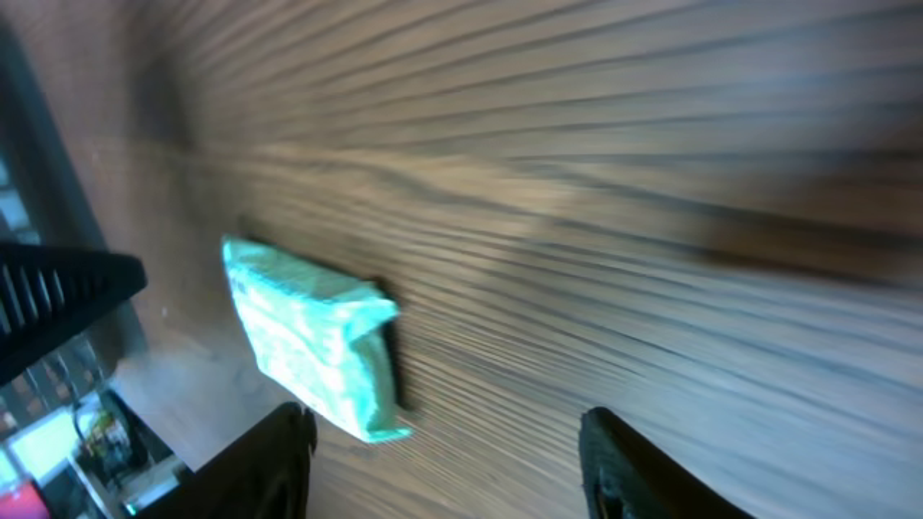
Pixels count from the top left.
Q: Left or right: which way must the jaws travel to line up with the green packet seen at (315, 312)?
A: left
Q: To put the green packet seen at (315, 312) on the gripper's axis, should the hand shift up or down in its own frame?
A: down
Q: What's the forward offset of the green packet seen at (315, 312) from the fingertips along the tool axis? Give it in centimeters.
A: 8.7 cm
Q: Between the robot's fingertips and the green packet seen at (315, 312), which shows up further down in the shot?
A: the robot's fingertips
